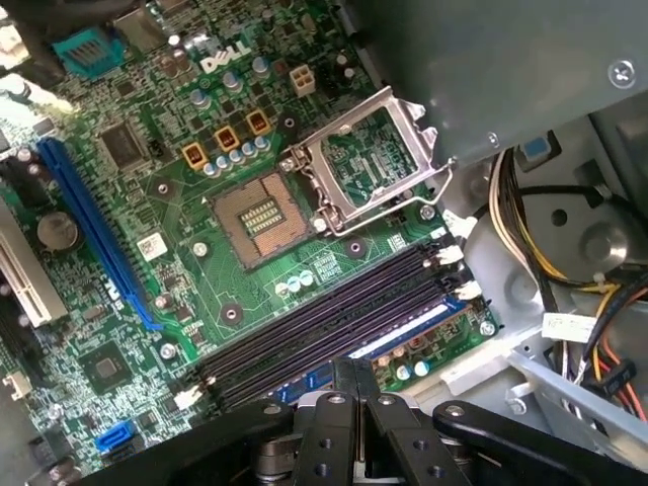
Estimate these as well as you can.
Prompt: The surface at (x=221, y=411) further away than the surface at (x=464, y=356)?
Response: No.

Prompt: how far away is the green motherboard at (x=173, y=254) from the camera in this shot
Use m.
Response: 0.212

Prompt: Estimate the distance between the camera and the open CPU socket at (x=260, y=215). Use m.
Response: 0.213

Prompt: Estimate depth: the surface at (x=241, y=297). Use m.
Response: 0.214

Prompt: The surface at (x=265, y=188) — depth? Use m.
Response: 0.211

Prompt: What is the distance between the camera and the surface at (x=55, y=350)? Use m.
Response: 0.210

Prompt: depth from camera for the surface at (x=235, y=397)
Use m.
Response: 0.210

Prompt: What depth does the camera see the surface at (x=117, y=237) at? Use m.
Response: 0.211

